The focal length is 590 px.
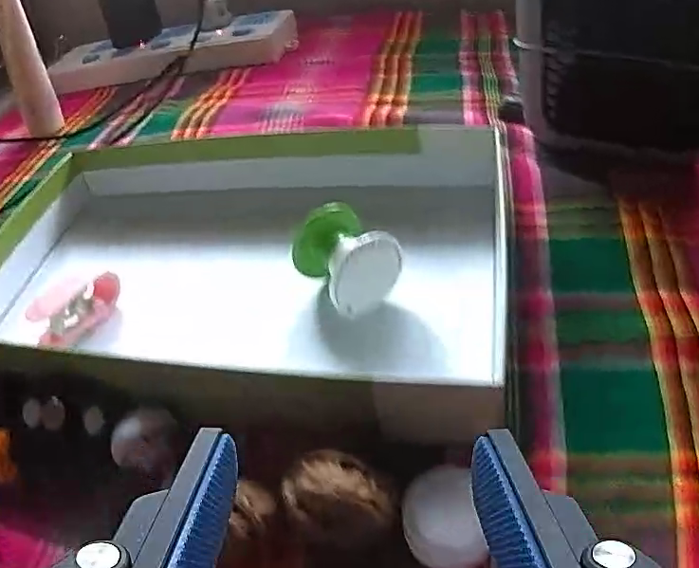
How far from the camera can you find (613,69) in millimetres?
251

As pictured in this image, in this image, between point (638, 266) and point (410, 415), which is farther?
point (638, 266)

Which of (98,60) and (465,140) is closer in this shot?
(465,140)

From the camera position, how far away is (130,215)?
311mm

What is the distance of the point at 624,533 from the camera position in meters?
0.150

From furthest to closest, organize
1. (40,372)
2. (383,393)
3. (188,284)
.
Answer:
1. (188,284)
2. (40,372)
3. (383,393)

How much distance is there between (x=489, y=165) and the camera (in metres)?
0.270

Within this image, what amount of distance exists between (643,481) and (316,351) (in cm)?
12.7

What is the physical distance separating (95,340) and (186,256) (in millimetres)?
62

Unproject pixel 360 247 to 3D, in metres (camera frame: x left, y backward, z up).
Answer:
(-0.004, -0.210, 0.013)

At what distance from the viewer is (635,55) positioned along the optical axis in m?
0.241

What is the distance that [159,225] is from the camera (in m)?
0.298

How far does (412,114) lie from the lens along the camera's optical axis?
1.167ft

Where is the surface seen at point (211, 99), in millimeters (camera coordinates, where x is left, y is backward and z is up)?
(105, -420, 141)

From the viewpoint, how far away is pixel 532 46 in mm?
265

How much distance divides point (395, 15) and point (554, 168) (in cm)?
31.3

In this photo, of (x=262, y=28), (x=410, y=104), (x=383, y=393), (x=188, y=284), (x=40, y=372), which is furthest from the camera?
(x=262, y=28)

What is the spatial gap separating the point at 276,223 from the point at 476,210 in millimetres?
97

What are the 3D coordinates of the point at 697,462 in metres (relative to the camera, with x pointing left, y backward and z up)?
(-0.115, -0.161, -0.058)

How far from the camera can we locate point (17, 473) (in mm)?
192

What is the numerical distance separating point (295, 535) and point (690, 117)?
0.260 meters

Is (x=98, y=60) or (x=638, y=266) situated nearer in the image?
(x=638, y=266)

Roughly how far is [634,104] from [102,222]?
0.956ft
